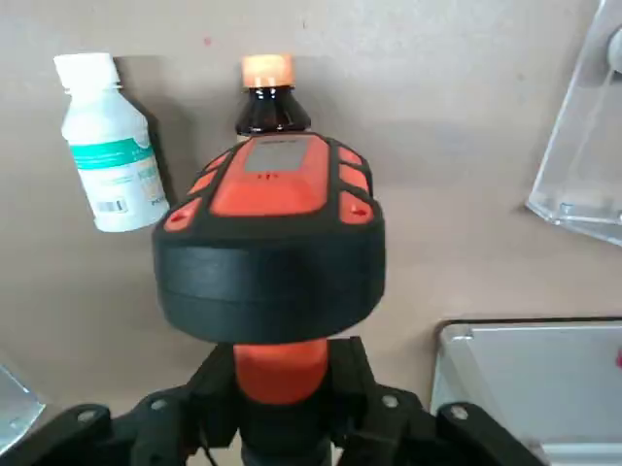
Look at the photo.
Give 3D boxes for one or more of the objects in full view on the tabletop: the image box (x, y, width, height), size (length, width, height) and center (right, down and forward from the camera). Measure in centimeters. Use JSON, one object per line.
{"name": "white plastic bottle", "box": [54, 53, 115, 179], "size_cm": [9.6, 4.0, 4.4], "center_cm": [-11.6, -5.5, 22.7]}

